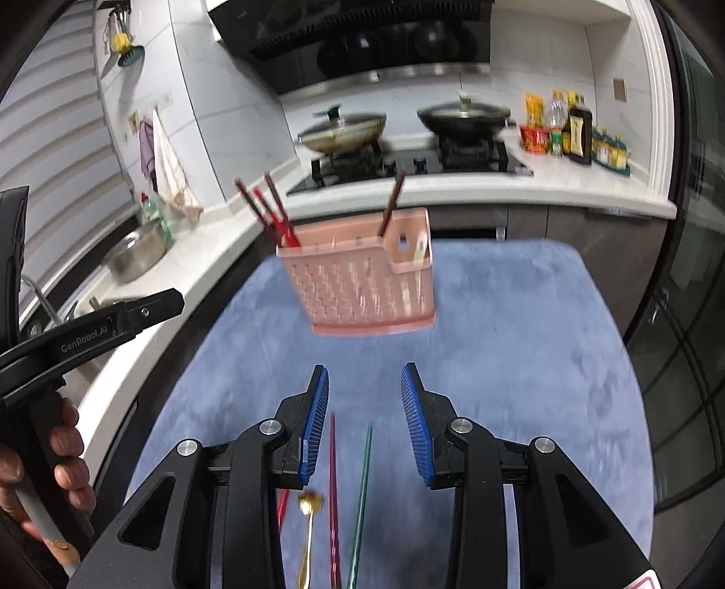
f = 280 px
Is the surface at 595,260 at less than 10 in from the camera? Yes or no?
No.
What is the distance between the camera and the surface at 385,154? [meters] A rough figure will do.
Roughly 1.02 m.
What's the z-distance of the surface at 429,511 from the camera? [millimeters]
Roughly 208 mm.
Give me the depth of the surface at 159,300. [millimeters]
Roughly 140 mm.
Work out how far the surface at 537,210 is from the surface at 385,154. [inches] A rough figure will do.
Roughly 26 in.
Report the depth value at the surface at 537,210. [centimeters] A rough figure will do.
Roughly 61 cm.
